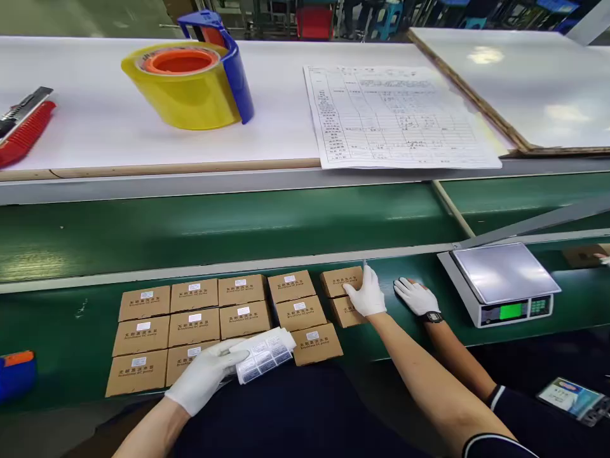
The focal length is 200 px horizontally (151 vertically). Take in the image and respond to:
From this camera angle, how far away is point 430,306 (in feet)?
2.084

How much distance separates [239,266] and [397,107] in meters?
0.579

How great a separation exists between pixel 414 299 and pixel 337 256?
12.93 inches

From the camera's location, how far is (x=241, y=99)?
23.5 centimetres

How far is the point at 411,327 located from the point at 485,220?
0.677 m

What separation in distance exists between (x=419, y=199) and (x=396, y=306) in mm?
641

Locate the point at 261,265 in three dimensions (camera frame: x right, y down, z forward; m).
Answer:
(-0.130, 0.144, 0.592)

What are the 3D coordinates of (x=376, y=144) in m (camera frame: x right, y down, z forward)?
(0.082, -0.129, 0.234)

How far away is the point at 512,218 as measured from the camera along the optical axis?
835mm

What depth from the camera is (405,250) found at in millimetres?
695

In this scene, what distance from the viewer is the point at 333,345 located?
502mm

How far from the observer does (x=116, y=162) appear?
23.7 centimetres

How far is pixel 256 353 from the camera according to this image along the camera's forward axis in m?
0.380

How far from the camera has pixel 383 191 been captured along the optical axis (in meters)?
0.956

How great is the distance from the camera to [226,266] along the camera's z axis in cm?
59.1

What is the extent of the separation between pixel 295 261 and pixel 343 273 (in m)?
0.157

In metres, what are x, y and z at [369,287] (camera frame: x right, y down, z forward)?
(0.176, 0.212, 0.536)
